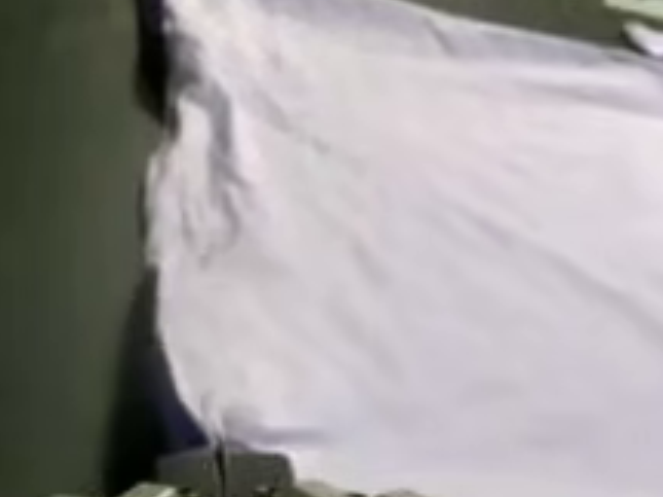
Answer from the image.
distance between the surface at 174,158 and the surface at 214,125: 3 cm
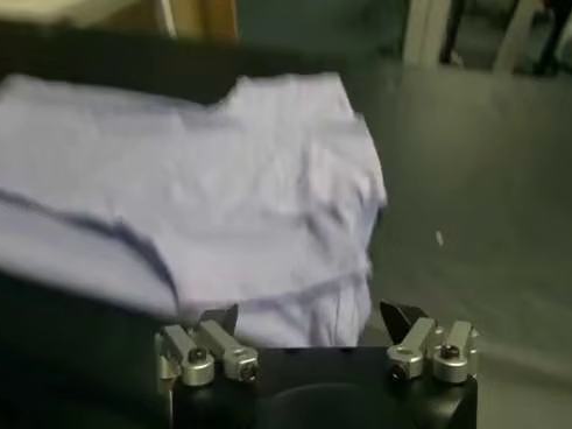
distance between the surface at 27,278 and the surface at 78,372: 12 cm
